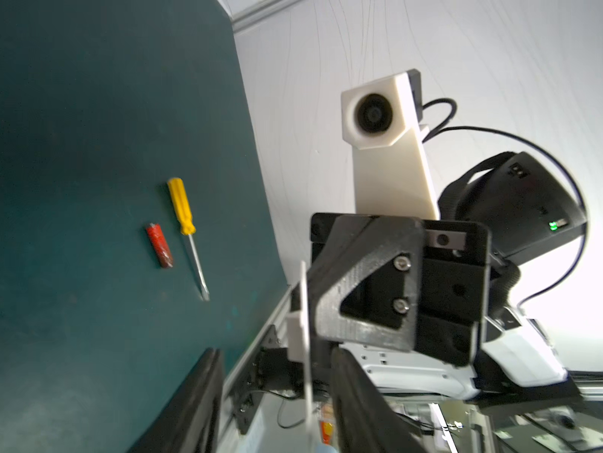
As for the spot at pixel (167, 28) and the spot at pixel (17, 279), the farther away is the spot at pixel (167, 28).
The estimated depth of the spot at pixel (452, 37) from the camera is 58.2 cm.
The distance from the camera to the spot at pixel (264, 213) is 62.2 cm.
When the spot at pixel (387, 289) and the spot at pixel (531, 207) are compared by distance to the camera, the closer is the spot at pixel (387, 289).
The camera sees the spot at pixel (74, 107) at a depth of 20.3 cm.
The spot at pixel (167, 28) and the spot at pixel (387, 289) sit about 45.4 cm from each other.
